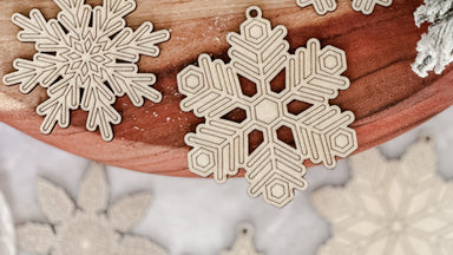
Find the true width of the scented decorative snowflake seen at (267, 109).
approx. 7.4 cm
What is the distance between the camera and the scented decorative snowflake seen at (267, 109)?
approx. 41.6 cm
